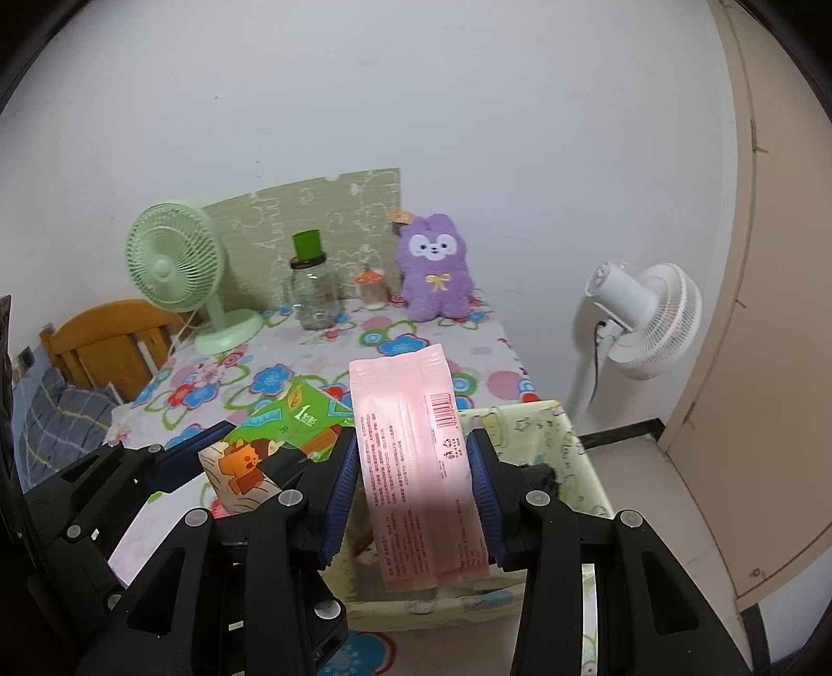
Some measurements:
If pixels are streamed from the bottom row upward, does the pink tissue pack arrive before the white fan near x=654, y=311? yes
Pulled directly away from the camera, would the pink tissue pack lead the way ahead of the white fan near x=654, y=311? no
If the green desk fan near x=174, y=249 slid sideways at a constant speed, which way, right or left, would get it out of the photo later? right
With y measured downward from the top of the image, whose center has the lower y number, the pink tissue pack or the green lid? the green lid
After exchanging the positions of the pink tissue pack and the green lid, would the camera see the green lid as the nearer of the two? yes
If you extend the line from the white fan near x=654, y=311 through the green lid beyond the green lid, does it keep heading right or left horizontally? left
